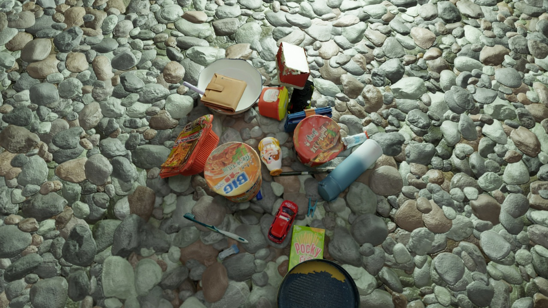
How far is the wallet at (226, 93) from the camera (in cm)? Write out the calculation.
Opposite edges: (230, 77), (216, 109)
Actual size parallel to the image plane ≈ 10.4 cm
Size in the image = √((230 − 216)² + (109 − 77)²) = 35 px
Focal length ≈ 390 px
Distance = focal length × actual size / size in the image = 390 × 10.4 / 35 = 115.9 cm
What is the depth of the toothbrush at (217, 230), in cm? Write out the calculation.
Opposite edges: (184, 214), (248, 243)
Actual size parallel to the image plane ≈ 18.7 cm
Size in the image = √((248 − 184)² + (243 − 214)²) = 70 px
Distance = focal length × actual size / size in the image = 390 × 18.7 / 70 = 104.2 cm
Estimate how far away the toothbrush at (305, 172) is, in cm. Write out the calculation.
Opposite edges: (279, 174), (333, 169)
Actual size parallel to the image plane ≈ 15.5 cm
Size in the image = √((333 − 279)² + (174 − 169)²) = 54 px
Distance = focal length × actual size / size in the image = 390 × 15.5 / 54 = 111.9 cm
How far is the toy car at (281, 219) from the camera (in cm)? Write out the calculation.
Opposite edges: (292, 201), (273, 242)
Actual size parallel to the image plane ≈ 12.0 cm
Size in the image = √((292 − 273)² + (242 − 201)²) = 45 px
Distance = focal length × actual size / size in the image = 390 × 12.0 / 45 = 104.0 cm
